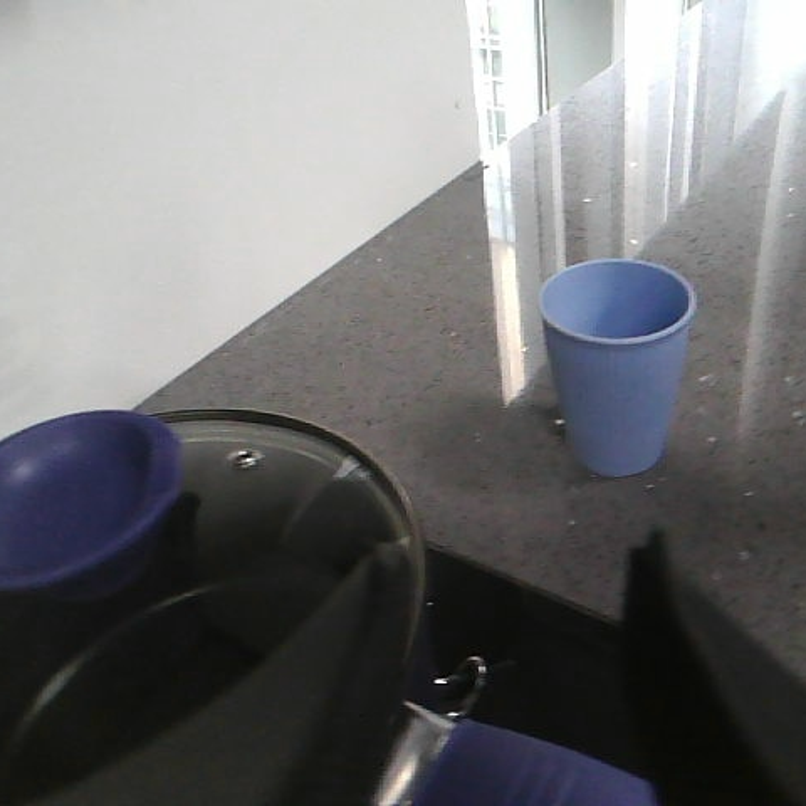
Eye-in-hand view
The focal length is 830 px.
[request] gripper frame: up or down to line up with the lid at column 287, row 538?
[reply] To aim directly at the lid at column 287, row 538, the end effector must shift, in its own frame, down.
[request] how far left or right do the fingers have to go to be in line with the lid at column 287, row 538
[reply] Around 7.2 centimetres to the left.
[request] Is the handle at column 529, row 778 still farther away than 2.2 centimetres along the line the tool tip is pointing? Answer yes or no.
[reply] yes
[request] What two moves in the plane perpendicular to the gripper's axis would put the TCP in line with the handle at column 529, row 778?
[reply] You'd move 0.3 centimetres to the right and 8.7 centimetres down.
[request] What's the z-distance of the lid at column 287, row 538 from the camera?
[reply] I'd estimate 26.3 centimetres.
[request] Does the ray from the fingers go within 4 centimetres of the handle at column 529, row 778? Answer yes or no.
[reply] no
